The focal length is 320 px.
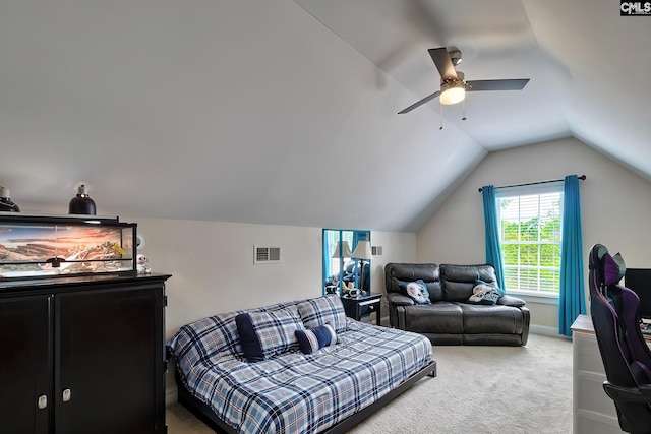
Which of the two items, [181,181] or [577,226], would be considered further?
[577,226]

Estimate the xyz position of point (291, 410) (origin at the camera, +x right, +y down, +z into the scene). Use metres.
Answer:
(-0.21, 1.20, 2.01)

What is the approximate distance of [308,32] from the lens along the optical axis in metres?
2.18

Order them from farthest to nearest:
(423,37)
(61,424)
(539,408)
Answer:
(539,408)
(423,37)
(61,424)

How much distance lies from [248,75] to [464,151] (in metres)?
3.78

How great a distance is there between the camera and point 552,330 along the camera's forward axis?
4.81 metres

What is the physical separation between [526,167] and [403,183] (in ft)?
7.12

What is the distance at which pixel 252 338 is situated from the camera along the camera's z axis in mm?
2852

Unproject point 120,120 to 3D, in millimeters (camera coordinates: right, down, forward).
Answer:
(-1318, -621, 2082)

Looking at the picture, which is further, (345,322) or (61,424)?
(345,322)

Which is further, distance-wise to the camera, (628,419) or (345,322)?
(345,322)

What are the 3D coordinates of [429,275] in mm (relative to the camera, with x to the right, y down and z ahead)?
(1678, 950, 5211)

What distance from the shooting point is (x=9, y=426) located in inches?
65.2

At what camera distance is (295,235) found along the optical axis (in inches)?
163

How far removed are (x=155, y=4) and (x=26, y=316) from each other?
1.78m

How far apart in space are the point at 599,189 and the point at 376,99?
3710mm

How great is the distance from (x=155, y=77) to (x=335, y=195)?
2.40 m

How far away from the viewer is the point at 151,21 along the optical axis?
173cm

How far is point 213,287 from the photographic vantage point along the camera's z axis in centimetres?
327

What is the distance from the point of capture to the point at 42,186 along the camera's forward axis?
2227 mm

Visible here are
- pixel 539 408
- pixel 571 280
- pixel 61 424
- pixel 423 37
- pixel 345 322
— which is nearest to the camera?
pixel 61 424

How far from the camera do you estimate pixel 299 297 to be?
13.6 ft

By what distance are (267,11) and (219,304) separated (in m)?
2.63
